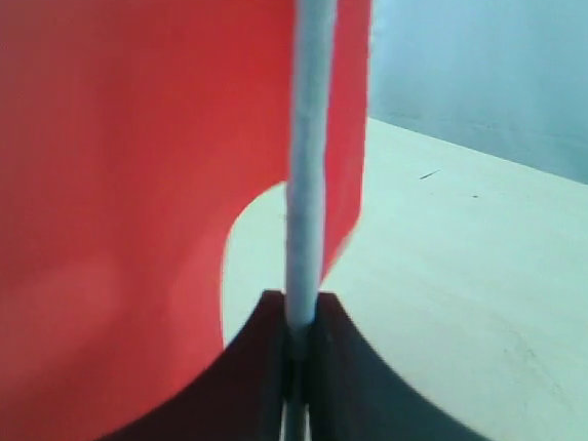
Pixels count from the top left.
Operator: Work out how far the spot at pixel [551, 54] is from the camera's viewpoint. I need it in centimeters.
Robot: 86.3cm
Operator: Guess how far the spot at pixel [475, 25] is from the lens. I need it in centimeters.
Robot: 90.0cm
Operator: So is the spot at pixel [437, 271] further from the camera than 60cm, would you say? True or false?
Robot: False
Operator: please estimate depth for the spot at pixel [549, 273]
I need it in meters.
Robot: 0.337m
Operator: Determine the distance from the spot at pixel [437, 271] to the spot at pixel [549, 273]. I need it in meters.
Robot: 0.073m
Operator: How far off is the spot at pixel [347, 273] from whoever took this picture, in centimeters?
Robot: 32.8cm
